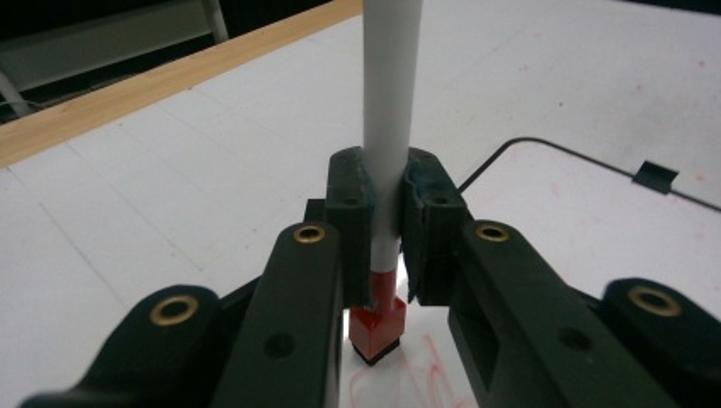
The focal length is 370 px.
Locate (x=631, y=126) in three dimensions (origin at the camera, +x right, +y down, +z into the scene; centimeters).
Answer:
(17.4, -5.0, 23.5)

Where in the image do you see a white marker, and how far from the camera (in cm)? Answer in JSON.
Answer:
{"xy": [386, 128], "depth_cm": 8.8}

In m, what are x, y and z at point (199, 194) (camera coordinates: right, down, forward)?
(-0.086, -0.005, 0.197)

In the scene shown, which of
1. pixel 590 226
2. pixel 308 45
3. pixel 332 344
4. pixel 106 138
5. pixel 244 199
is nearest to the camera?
pixel 332 344

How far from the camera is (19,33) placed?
3.658ft

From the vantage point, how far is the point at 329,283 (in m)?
0.062

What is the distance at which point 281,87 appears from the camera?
0.278 meters

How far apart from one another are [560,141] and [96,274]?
25.7cm

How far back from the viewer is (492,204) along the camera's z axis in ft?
0.599

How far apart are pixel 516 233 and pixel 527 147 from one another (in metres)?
0.158

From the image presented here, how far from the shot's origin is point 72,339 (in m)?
0.141

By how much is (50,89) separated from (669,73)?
5.482 feet

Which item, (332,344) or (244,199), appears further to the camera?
(244,199)

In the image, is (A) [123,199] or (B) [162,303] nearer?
(B) [162,303]

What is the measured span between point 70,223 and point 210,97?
0.416 ft

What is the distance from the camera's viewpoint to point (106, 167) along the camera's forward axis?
0.214 meters

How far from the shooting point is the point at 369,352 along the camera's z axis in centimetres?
11.5

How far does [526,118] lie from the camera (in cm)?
24.5
